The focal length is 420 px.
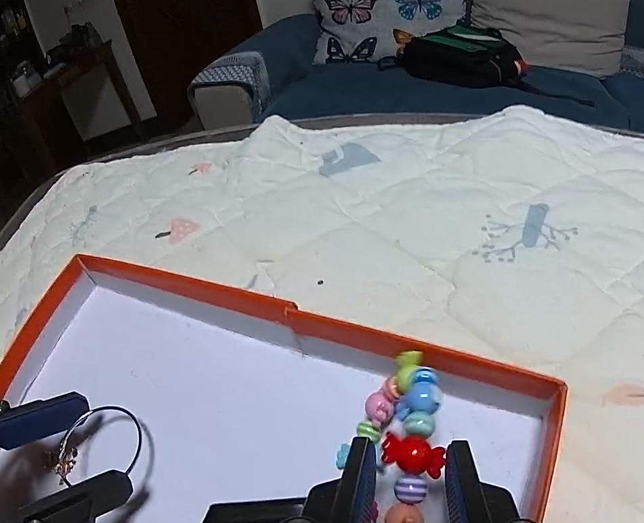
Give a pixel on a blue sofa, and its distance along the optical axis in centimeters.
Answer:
[585,91], 109.8 centimeters

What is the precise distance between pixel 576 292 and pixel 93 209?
17.06 inches

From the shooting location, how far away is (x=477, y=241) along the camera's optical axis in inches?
8.69

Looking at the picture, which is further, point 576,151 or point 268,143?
point 268,143

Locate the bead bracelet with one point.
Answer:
(402, 428)

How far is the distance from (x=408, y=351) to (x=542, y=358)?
64 mm

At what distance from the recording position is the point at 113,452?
18.3cm

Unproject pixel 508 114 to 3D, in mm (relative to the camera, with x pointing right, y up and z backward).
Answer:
(142, 125, -297)

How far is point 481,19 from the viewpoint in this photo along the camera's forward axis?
4.425 ft

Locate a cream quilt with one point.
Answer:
[541,225]

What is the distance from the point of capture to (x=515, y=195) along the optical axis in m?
0.240

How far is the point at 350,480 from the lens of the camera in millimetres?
88

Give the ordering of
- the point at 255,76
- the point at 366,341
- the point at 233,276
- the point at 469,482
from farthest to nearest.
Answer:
the point at 255,76 → the point at 233,276 → the point at 366,341 → the point at 469,482

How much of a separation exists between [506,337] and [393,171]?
154 millimetres

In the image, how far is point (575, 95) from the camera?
1076 millimetres

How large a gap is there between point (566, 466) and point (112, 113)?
3.102 m

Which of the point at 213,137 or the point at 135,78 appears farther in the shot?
the point at 135,78

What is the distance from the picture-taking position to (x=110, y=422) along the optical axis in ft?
0.644

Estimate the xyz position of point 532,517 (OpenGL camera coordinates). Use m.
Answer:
(0.066, -0.082, -0.102)

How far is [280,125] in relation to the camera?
1.187 feet
